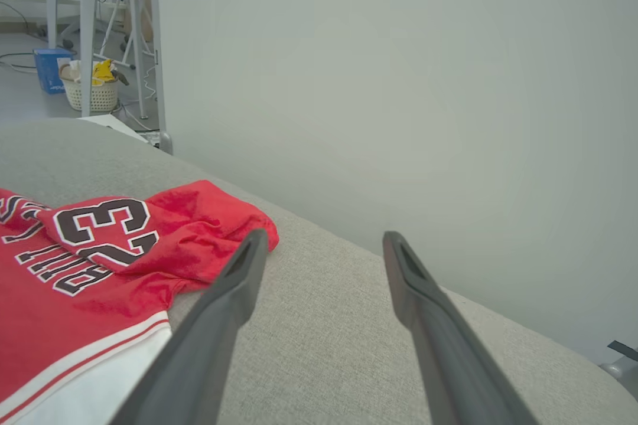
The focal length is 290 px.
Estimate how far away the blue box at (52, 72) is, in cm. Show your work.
Physical size ≈ 21.9 cm
Opposite edges: (52, 49), (52, 93)
Size in pixels = 93 − 49 = 44 px
Distance = focal length × physical size / size in pixels = 290 × 21.9 / 44 = 144.3 cm
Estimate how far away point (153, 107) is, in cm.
158.6
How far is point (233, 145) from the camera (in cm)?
73.6
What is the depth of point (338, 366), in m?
0.27
